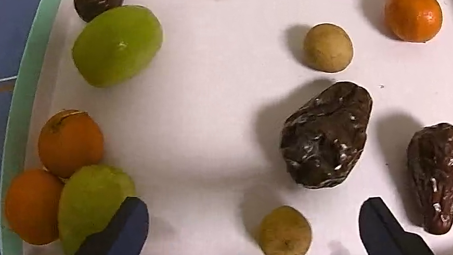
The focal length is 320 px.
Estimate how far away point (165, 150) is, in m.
0.159
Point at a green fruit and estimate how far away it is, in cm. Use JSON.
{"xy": [117, 53], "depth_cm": 14.4}
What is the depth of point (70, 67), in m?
0.176
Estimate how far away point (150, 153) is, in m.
0.158
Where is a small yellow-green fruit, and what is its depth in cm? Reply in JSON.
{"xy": [285, 234], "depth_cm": 12.6}
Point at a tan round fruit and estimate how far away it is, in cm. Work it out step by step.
Position in the image: (327, 47)
Edge pixels: (303, 47), (353, 47)
Apparent size = 353 − 303 = 50 px
Real size ≈ 2.6 cm
Depth = focal length × real size ÷ apparent size = 320 × 2.6 ÷ 50 = 16.6 cm
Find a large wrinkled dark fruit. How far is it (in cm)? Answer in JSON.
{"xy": [326, 135], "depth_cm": 12.6}
